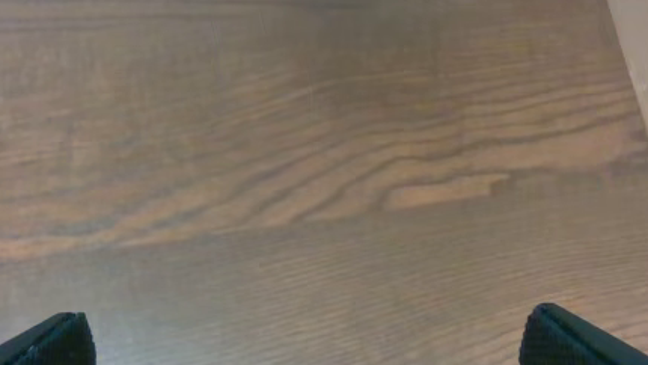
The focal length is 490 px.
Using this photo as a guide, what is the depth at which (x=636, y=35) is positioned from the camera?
48.4 centimetres

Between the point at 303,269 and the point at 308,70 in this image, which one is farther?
the point at 308,70

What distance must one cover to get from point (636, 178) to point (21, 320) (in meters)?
0.545

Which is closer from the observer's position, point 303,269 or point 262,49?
point 303,269

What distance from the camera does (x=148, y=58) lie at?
0.414 metres

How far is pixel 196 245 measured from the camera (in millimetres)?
392

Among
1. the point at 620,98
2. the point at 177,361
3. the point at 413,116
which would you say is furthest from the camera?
the point at 620,98

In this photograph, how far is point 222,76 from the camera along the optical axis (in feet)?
1.385

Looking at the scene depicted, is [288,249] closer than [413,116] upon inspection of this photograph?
Yes

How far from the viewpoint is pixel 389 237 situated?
0.420 meters

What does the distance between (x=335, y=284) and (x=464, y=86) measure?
0.219 m

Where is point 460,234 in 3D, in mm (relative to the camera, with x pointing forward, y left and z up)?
(431, -118, -45)

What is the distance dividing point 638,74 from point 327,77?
30.9 cm

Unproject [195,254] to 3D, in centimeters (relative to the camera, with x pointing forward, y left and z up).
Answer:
(39.0, 10.3, -5.7)

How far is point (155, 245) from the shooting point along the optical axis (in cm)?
38.6

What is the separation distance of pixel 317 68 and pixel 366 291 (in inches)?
7.84

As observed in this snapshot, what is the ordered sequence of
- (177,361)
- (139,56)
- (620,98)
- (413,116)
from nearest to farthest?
1. (177,361)
2. (139,56)
3. (413,116)
4. (620,98)

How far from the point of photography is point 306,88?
43.3 cm

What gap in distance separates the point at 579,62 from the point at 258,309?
386mm

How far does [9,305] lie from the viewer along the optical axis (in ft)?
1.179

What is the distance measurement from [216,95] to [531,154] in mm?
291

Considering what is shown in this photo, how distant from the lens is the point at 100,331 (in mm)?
367

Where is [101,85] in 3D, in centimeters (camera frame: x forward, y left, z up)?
(40.3, 18.8, 8.2)
